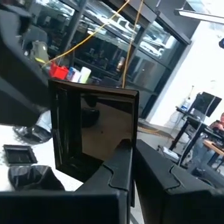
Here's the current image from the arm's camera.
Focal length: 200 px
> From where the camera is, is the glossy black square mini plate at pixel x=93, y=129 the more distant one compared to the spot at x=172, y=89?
nope
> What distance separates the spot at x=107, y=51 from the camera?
4.01 m
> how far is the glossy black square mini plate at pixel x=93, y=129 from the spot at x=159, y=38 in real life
4.95 m
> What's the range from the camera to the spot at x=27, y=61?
0.14 m
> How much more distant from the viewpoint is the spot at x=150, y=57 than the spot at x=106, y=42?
0.78 m
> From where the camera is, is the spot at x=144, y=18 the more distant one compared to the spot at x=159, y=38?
nope
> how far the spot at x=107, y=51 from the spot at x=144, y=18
0.99 m
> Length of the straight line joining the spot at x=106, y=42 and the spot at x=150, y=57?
1.28 m
